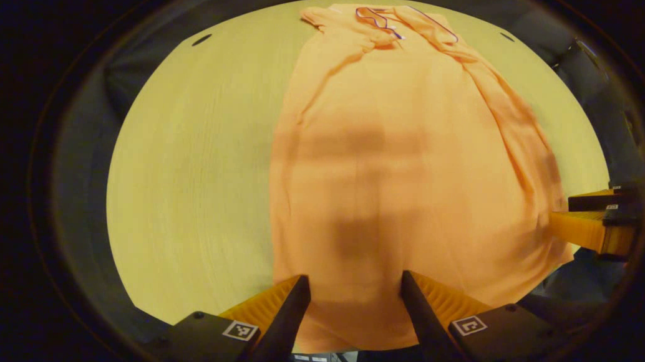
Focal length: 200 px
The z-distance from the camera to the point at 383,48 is 0.198 metres.
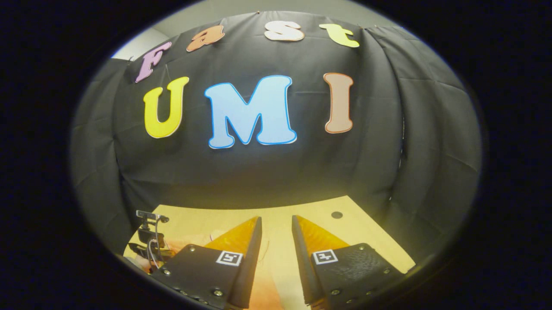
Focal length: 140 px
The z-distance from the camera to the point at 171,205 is 0.584 metres.
